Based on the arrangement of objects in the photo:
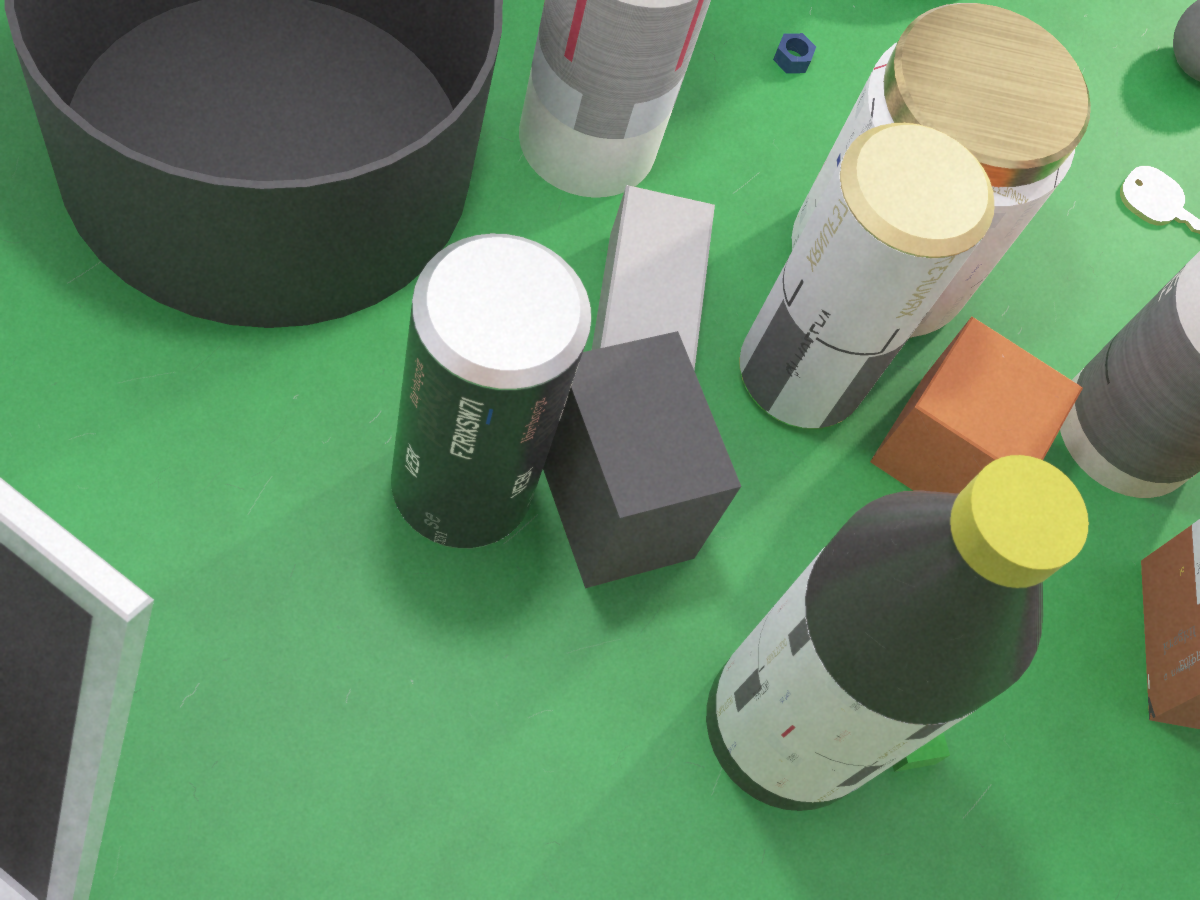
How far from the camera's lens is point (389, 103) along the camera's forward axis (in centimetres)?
60.9

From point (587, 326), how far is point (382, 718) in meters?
0.16

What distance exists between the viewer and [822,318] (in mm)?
513

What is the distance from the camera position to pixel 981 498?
352 mm

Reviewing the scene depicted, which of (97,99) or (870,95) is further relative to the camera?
(97,99)

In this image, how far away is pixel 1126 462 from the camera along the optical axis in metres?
0.58

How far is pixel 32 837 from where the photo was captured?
0.41 meters

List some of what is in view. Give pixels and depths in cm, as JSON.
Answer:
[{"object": "block", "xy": [975, 412], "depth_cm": 54.0}, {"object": "key", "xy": [1156, 198], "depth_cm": 66.4}]

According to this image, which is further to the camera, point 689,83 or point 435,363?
point 689,83

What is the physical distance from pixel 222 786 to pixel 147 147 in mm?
257

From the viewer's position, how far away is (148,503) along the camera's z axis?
0.52 meters

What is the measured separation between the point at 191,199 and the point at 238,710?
172 millimetres

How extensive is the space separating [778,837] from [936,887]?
0.06 metres

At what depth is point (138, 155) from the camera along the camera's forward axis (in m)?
0.47

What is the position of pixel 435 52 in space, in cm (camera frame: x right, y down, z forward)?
(-6.9, -16.6, 60.8)

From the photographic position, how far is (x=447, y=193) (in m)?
0.55

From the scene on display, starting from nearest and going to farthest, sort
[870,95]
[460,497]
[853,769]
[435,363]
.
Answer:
[435,363], [853,769], [460,497], [870,95]

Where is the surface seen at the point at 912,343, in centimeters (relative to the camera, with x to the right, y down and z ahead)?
(13.1, -4.5, 60.9)
